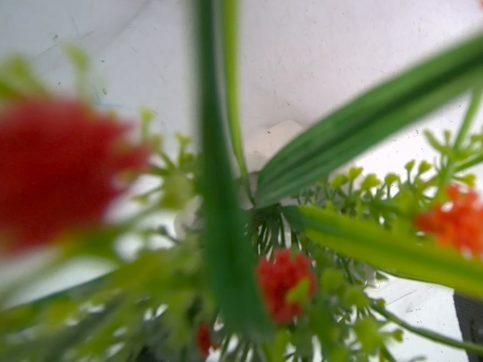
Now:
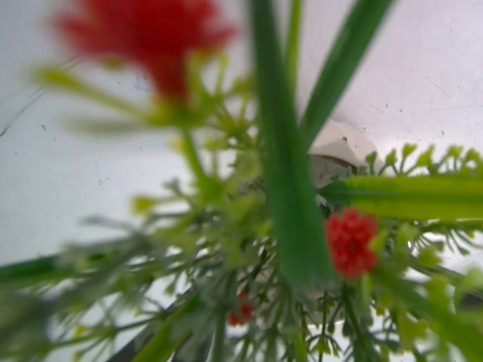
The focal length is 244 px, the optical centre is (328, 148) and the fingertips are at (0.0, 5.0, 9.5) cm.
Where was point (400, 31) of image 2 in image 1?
[368, 32]
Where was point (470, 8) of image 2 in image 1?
[437, 6]
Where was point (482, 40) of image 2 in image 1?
[450, 37]
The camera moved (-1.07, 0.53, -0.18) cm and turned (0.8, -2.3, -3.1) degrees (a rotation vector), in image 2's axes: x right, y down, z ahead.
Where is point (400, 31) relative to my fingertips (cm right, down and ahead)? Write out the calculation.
Same point in image 1: (368, 32)
Lens distortion: small
Corrected for the turn = (368, 32) rotated by (-0.8, 2.3, 3.1) degrees = (384, 38)
Disparity in x = 384 − 400 = -16 px
Pixels from centre = 384 − 328 = 56 px
Depth = (focal length × move right − pixels from centre × move ahead) ÷ disparity = (244 × (-1.07) − 56 × (-0.18)) ÷ (-16) = (-261.08 − (-10.08)) ÷ (-16) = -251 ÷ (-16) = 15.7 cm
Right of the camera ≈ 4.6 cm
Down from the camera ≈ -7.1 cm
From the fingertips = (right, down, depth) − fingertips = (4.6, -7.1, 15.7) − (0.0, 5.0, 9.5) = (4.6, -12.1, 6.2) cm
Is that point where the fingertips would close? no
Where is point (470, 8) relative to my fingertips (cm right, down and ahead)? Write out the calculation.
Same point in image 1: (437, 6)
Lens distortion: small
Corrected for the turn = (437, 6) rotated by (-0.8, 2.3, 3.1) degrees = (456, 14)
Disparity in x = 456 − 470 = -14 px
Pixels from centre = 456 − 328 = 128 px
Depth = (focal length × move right − pixels from centre × move ahead) ÷ disparity = (244 × (-1.07) − 128 × (-0.18)) ÷ (-14) = (-261.08 − (-23.04)) ÷ (-14) = -238.04 ÷ (-14) = 17.0 cm
Right of the camera ≈ 9.9 cm
Down from the camera ≈ -9.2 cm
From the fingertips = (right, down, depth) − fingertips = (9.9, -9.2, 17.0) − (0.0, 5.0, 9.5) = (9.9, -14.2, 7.5) cm
Is that point where the fingertips would close? no
